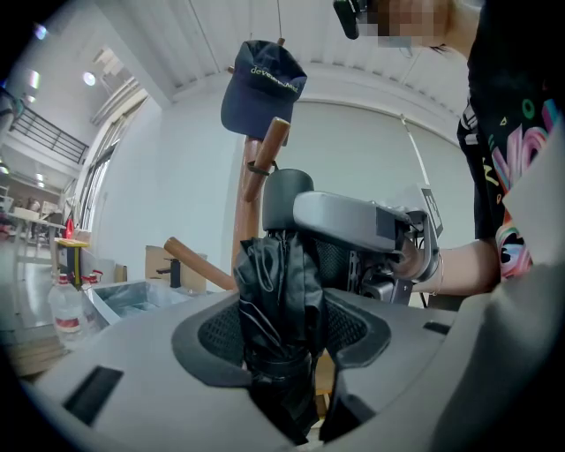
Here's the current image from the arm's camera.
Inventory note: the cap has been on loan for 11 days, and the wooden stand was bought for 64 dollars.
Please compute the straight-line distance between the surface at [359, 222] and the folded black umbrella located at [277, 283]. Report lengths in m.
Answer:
0.073 m.
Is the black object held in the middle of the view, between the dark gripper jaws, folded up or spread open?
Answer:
Folded up
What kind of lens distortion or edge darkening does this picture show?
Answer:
Fisheye curving with dark corners
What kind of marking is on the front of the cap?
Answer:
Light-coloured lettering
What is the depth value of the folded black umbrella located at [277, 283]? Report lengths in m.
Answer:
0.091 m.
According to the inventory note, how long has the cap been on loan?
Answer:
The cap has been on loan for 11 days.
